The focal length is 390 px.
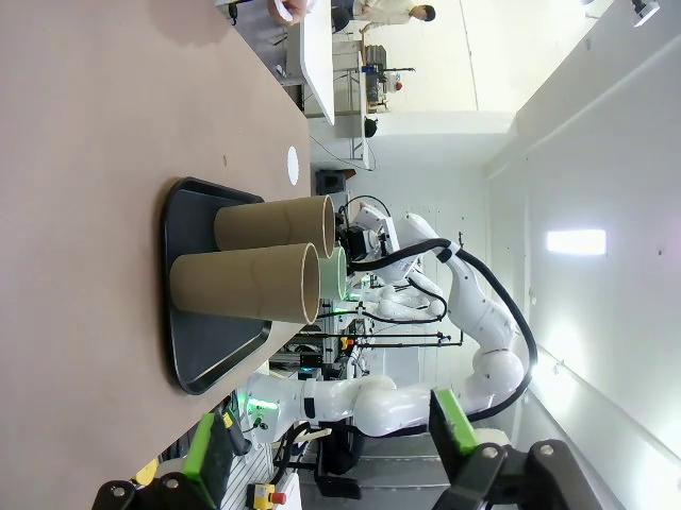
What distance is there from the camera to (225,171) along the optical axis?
55.0 cm

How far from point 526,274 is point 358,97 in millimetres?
2491

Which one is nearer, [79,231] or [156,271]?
[79,231]

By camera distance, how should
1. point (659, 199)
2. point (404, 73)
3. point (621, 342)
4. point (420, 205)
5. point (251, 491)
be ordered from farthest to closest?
point (420, 205)
point (404, 73)
point (621, 342)
point (659, 199)
point (251, 491)

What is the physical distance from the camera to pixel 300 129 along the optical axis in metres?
1.024

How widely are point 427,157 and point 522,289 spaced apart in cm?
186.1

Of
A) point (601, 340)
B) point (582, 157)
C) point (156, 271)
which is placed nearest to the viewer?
point (156, 271)

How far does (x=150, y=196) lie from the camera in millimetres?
370

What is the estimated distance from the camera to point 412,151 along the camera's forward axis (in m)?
4.161

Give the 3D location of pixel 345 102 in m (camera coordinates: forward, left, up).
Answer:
(3.781, -0.121, 1.671)

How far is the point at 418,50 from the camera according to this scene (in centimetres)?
369.5

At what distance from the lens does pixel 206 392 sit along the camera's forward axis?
1.599 feet

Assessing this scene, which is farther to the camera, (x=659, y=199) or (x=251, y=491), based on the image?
(x=659, y=199)

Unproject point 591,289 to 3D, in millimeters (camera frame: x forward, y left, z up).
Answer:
(2445, -1925, -198)

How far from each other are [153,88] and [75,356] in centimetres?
28.0

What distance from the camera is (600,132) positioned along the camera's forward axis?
2253 mm

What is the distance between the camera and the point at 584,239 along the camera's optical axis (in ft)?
8.375

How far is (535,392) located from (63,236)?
3.790 m

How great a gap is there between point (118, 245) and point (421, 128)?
3831 millimetres

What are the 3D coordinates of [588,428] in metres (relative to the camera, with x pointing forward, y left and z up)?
(2.217, -1.875, -1.218)

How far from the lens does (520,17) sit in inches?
133.95

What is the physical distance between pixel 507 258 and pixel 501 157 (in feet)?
3.839
